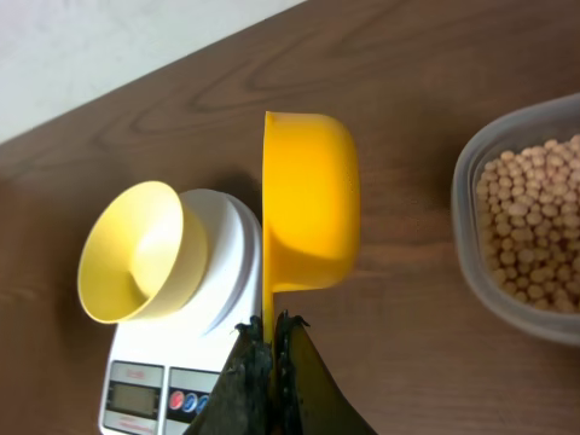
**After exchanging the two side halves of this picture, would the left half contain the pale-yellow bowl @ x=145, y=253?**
no

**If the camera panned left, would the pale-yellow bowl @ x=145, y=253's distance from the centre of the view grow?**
no

